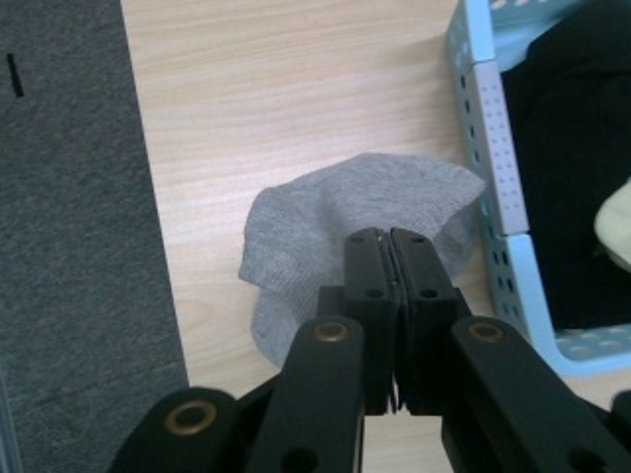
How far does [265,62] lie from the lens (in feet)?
0.885

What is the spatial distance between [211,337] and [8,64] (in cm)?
96.9

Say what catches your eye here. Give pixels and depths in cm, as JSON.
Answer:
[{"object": "basket wall", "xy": [499, 166], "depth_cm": 18.3}]

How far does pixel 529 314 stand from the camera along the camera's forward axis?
18.0 centimetres

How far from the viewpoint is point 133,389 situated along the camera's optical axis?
2.927ft

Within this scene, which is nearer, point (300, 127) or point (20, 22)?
point (300, 127)

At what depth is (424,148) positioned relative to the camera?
0.265 meters

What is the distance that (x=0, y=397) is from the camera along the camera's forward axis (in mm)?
899

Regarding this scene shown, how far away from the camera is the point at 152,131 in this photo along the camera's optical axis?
10.66 inches

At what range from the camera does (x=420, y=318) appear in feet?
0.256

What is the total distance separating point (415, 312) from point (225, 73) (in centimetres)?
23.6

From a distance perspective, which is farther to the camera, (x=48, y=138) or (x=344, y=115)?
(x=48, y=138)

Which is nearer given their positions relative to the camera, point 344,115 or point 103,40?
point 344,115

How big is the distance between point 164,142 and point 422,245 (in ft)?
0.704

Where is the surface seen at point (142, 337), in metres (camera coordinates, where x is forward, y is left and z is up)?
(0.895, 0.351, -0.208)

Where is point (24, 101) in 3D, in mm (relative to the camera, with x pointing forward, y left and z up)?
(919, 603, 281)

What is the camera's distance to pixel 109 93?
0.912m
